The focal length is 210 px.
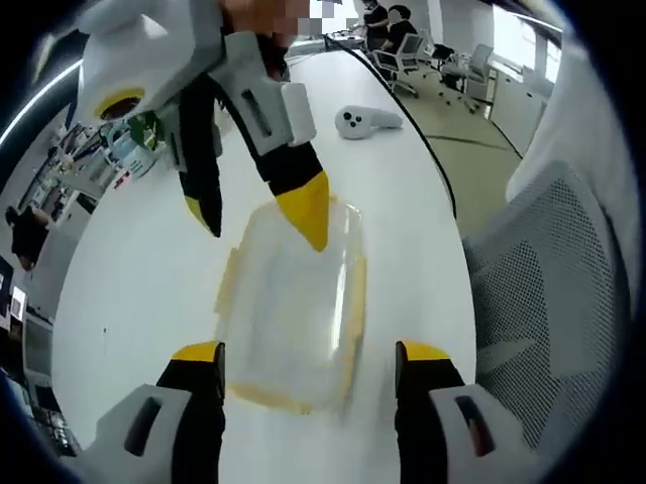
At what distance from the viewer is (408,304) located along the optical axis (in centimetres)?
20.6

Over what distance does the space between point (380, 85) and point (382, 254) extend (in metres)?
0.620

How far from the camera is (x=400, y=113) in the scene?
41.0 centimetres

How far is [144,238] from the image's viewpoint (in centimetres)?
33.3

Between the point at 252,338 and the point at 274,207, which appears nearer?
the point at 252,338

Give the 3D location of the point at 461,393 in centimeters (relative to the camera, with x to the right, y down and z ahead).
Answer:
(5.2, 5.4, 5.0)

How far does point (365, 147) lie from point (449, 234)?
0.212 meters

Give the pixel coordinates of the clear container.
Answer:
[293,313]

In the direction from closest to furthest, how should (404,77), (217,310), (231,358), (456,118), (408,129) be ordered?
(231,358) < (217,310) < (408,129) < (456,118) < (404,77)

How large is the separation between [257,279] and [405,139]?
0.356 metres

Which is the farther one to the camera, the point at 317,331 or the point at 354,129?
the point at 354,129

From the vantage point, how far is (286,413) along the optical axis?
16.3 cm

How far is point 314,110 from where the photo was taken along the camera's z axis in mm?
463

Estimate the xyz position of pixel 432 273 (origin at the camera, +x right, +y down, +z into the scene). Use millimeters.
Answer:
(128, 33, 217)

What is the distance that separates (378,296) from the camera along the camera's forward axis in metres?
0.215

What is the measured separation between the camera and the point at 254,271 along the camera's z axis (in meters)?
0.253

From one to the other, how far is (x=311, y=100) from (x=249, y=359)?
24.23 inches

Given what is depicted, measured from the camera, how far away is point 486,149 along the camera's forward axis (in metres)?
1.419

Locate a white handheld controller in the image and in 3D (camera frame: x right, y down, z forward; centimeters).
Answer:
[365,121], at (8.6, -22.6, 34.1)

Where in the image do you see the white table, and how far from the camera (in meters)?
[151,272], 0.283 meters
